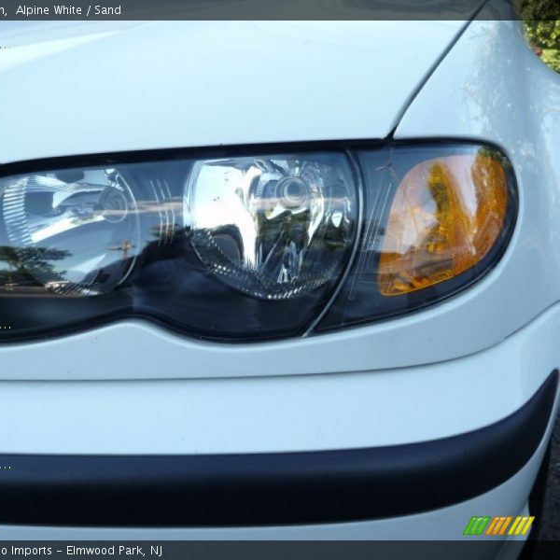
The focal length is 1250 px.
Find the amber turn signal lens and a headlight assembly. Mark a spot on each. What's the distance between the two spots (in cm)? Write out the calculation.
Amber turn signal lens: pixel (443, 221), depth ≈ 111.4 cm
Headlight assembly: pixel (194, 242), depth ≈ 111.6 cm
Difference in the image plane ≈ 22.2 cm
Depth difference = 111.6 − 111.4 = 0.2 cm
Straight-line distance = √(difference in the image plane² + depth difference²) = √(22.2² + 0.2²) = 22.2 cm
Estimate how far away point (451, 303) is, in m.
1.102
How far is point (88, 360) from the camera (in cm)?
109.9
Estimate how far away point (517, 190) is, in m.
1.136
